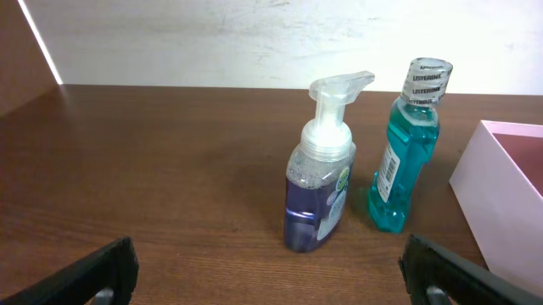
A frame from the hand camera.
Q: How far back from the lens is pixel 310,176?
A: 22.3 centimeters
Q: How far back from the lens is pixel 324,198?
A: 23.6 centimeters
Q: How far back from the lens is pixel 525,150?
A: 33.1 centimeters
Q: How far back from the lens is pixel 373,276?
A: 25.1 centimeters
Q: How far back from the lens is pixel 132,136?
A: 45.8 centimeters
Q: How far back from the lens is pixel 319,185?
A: 22.5 centimeters
